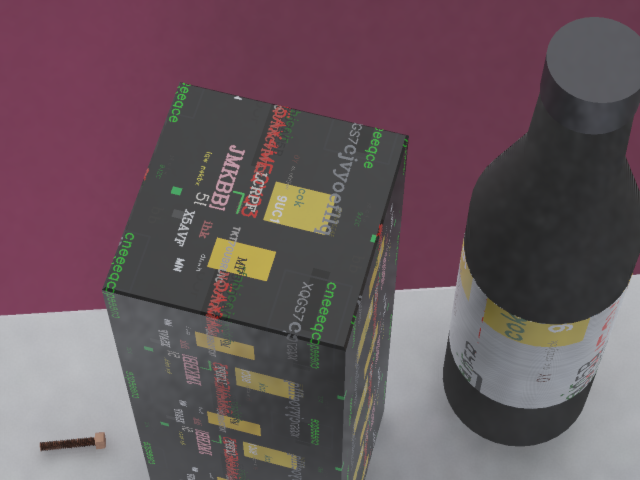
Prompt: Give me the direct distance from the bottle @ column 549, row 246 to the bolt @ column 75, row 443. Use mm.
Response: 229 mm.

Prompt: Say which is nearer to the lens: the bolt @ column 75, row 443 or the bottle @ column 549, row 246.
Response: The bottle.

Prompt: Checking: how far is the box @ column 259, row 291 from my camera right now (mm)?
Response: 471 mm.

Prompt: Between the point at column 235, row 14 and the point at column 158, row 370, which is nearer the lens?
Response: The point at column 158, row 370.

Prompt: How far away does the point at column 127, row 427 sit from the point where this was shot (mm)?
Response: 680 mm.

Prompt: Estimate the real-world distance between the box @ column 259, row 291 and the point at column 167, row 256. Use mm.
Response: 28 mm.

